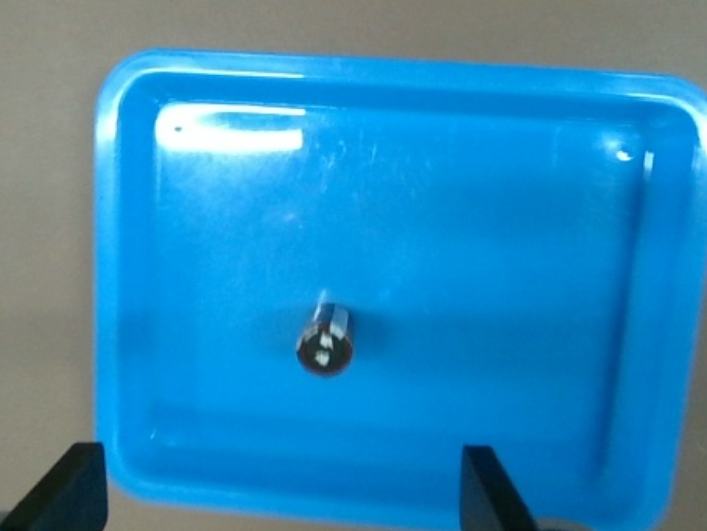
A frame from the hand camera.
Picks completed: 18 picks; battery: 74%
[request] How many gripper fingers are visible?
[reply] Two gripper fingers are visible.
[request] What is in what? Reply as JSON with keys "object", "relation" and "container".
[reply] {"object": "small shiny cylinder", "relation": "in", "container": "blue tray"}
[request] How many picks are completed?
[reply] 18 picks
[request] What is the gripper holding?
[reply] The gripper isn't holding anything.
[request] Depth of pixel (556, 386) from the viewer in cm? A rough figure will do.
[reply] 37 centimeters
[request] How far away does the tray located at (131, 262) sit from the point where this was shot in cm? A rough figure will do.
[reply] 35 centimeters
